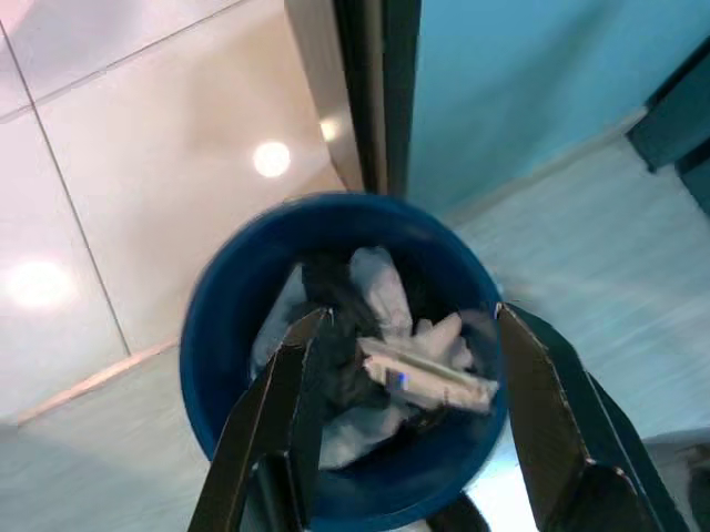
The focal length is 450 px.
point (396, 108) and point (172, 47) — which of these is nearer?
point (396, 108)

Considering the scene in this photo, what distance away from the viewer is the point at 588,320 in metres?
0.67

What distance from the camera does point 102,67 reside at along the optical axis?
870mm

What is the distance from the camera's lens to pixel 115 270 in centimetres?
77.2

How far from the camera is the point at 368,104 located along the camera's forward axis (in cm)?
36.3

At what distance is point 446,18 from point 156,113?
2.384 feet

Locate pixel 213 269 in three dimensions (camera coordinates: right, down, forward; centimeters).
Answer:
(-14.2, 0.3, 44.7)

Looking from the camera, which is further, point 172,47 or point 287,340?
point 172,47

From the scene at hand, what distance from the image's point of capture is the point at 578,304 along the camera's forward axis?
0.68 m

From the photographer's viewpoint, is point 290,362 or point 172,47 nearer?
point 290,362

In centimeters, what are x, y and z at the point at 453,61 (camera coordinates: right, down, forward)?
(6.4, -13.9, 30.9)

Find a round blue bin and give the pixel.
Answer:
(223, 323)

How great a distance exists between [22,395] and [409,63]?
31.33 inches

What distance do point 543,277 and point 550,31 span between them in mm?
429

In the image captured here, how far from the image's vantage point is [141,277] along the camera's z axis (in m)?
0.76

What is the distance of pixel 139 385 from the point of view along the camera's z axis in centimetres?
71.5

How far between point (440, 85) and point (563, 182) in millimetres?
461

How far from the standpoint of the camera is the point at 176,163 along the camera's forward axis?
0.81 metres
